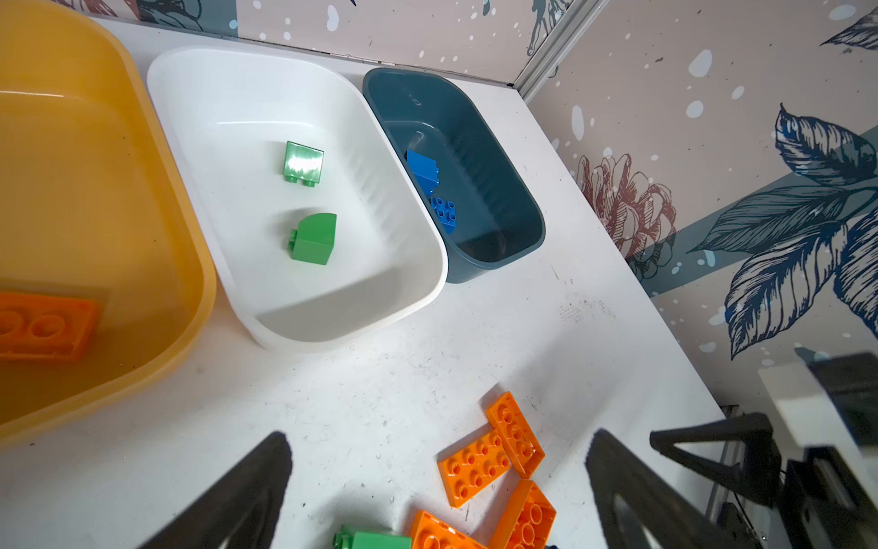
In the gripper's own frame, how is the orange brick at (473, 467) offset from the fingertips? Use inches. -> 1.3 inches to the right, 6.7 inches down, 3.9 inches forward
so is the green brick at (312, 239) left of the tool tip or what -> yes
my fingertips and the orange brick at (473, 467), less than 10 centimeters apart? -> no
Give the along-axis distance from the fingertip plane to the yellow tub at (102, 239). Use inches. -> 5.3 inches
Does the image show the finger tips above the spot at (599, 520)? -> yes
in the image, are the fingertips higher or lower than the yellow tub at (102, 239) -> lower
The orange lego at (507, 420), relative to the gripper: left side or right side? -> right
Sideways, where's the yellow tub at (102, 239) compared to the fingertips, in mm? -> 222 millimeters to the left
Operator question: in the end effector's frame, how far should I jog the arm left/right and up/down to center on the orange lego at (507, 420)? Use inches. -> 2.8 inches to the right, 6.6 inches down
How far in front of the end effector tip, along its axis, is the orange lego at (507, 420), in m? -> 0.142 meters
